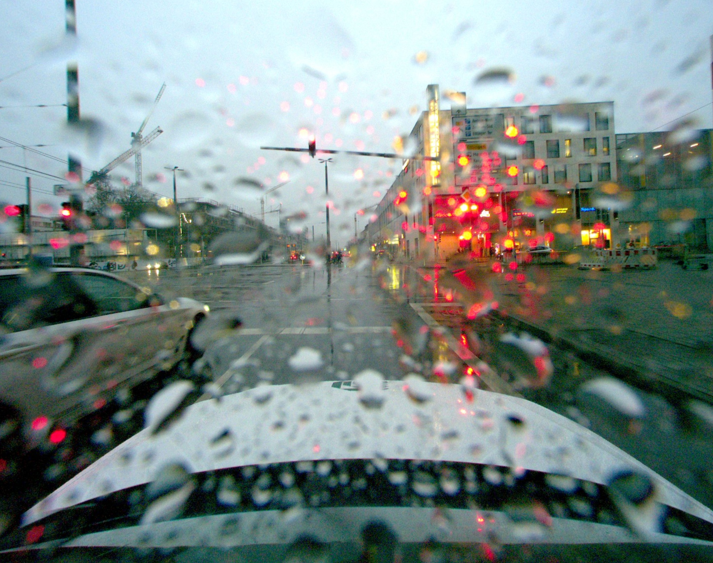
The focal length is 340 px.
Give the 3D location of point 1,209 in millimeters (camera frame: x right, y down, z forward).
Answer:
(-12611, -2545, 11982)

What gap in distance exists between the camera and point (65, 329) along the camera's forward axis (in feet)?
9.03

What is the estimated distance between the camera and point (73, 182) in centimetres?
1279

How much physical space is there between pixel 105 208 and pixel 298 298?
97.3ft

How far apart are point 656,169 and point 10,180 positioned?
225 ft

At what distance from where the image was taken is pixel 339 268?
47.4 metres

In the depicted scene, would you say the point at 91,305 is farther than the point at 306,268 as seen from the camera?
No

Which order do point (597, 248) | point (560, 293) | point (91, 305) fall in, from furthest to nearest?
point (597, 248) > point (560, 293) > point (91, 305)

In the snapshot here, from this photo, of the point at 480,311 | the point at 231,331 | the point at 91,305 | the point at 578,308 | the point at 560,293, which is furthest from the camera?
the point at 560,293

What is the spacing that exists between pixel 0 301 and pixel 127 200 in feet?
45.2

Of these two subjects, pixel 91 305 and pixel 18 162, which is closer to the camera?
pixel 91 305

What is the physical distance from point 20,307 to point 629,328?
774 centimetres

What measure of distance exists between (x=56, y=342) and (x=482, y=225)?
53126 mm

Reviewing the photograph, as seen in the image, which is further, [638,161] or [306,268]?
[638,161]

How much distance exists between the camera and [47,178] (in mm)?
12526

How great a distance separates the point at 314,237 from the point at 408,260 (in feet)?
73.0

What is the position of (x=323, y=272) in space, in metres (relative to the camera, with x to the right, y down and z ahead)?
(-4.02, -1.20, 42.99)

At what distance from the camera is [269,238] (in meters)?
41.6

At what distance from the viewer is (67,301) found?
2.89m

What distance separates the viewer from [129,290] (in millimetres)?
3701

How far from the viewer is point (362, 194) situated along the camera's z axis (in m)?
58.3

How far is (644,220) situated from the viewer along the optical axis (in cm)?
1726

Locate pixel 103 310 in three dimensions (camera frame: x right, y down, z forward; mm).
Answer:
(-2344, 250, 3208)
